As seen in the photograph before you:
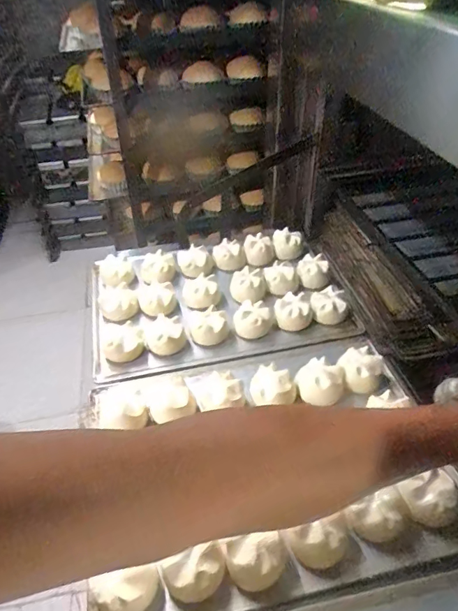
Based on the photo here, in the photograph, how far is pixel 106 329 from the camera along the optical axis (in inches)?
28.03

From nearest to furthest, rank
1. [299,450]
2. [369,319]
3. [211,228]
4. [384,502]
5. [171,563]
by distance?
[299,450], [171,563], [384,502], [369,319], [211,228]

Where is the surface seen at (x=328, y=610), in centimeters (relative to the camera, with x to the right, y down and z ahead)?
(10.1, 31.1, 44.9)

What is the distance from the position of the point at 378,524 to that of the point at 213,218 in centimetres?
80.2

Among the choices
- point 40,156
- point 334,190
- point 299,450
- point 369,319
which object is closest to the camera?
point 299,450

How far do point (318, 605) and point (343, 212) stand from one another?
0.672m

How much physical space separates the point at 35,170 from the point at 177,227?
1.211m

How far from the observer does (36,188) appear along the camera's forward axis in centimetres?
206.2

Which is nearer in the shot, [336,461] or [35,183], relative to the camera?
[336,461]

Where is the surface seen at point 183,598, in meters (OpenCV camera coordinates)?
(-0.046, 0.297, 0.443)

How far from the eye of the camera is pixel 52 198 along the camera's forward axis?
2.104 m

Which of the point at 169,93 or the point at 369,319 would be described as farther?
the point at 169,93

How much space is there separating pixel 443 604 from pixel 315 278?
0.520 metres

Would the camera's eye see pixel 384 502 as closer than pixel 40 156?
Yes

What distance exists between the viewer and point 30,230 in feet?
7.286

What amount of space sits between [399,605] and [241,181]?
85.1 cm

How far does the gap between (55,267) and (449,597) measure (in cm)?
221.6

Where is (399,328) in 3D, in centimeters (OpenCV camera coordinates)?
(28.3, 3.8, 73.3)

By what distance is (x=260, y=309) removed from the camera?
0.734 m

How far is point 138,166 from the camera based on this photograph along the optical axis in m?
1.014

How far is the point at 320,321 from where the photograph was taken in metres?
0.746

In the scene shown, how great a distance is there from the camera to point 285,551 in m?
0.462

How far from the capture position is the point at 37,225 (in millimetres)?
2210
